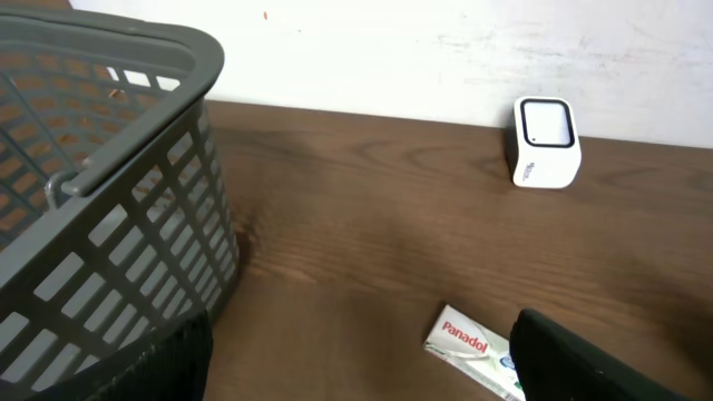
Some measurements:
<question>please estimate depth for the point at x=419, y=255
In cm, please. No need to be exact. Format: JSON</question>
<answer>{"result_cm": 46}</answer>
<question>Pick the nearer of the point at x=438, y=96 and the point at x=54, y=261. Format: JSON</question>
<answer>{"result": "point at x=54, y=261"}</answer>
<question>nearer the camera? the point at x=602, y=315 or the point at x=592, y=126
Format: JSON</question>
<answer>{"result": "point at x=602, y=315"}</answer>
<question>Camera distance of the point at x=606, y=275? In cm, please. No need to be exact. Format: JSON</question>
<answer>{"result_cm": 45}</answer>
<question>Say the depth of the point at x=431, y=240. In cm, please. No need to be exact. Format: JSON</question>
<answer>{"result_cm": 48}</answer>
<question>distance the point at x=438, y=96 and the point at x=54, y=261
In cm, please. No need to be exact. Format: JSON</question>
<answer>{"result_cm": 56}</answer>
